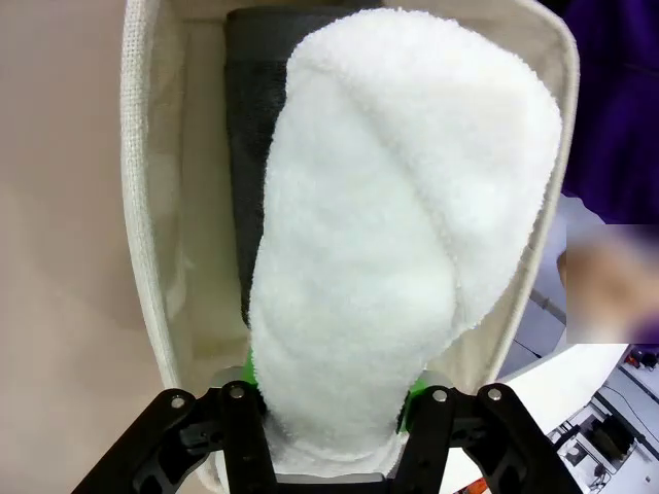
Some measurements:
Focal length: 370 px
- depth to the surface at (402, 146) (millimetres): 78
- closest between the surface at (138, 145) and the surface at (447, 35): surface at (447, 35)
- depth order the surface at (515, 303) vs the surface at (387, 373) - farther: surface at (515, 303)
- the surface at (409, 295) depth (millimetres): 90
